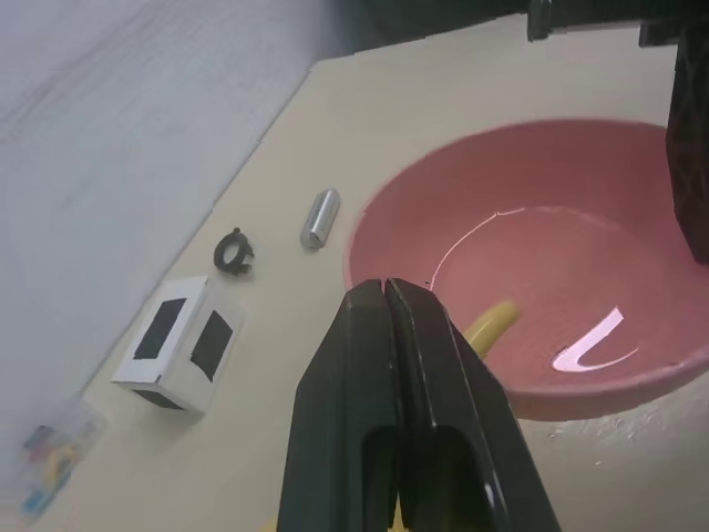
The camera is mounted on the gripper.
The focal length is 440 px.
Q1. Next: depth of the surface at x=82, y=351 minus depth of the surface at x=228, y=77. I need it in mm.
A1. -164

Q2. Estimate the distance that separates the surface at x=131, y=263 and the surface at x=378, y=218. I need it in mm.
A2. 466

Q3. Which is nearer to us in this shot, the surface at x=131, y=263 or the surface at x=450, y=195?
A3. surface at x=450, y=195

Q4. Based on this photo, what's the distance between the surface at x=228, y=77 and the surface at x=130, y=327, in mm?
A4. 405

